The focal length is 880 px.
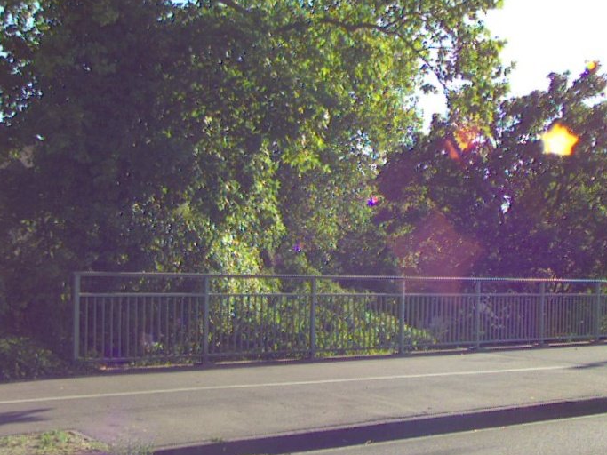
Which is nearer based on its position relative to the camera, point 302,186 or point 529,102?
point 529,102

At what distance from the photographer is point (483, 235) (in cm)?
2988

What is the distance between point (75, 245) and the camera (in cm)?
1250

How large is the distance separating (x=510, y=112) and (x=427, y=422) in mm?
27362

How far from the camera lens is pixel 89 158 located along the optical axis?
1233 centimetres

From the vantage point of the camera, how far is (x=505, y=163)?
31955 mm

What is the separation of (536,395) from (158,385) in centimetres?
450

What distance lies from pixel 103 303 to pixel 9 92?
3.98 m

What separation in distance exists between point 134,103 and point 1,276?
3.31 m

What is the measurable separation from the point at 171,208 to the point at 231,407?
7893mm

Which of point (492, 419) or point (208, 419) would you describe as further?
point (492, 419)

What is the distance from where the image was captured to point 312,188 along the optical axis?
1503 inches

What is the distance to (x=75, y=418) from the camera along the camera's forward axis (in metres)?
8.19

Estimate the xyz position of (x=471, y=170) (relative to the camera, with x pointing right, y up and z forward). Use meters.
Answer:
(5.77, 1.88, 31.84)

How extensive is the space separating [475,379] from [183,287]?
494 centimetres

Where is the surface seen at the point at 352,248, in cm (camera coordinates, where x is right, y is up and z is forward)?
(233, -103, 4395)

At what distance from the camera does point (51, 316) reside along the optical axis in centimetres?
1193

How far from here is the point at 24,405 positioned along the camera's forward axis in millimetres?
8675

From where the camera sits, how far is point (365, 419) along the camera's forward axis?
28.9ft

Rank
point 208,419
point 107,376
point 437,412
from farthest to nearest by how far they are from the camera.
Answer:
point 107,376, point 437,412, point 208,419

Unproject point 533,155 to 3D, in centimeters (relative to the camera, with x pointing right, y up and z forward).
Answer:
(853, 258, 3448)

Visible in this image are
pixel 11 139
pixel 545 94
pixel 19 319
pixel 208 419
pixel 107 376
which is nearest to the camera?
pixel 208 419

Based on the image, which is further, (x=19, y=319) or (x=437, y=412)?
(x=19, y=319)
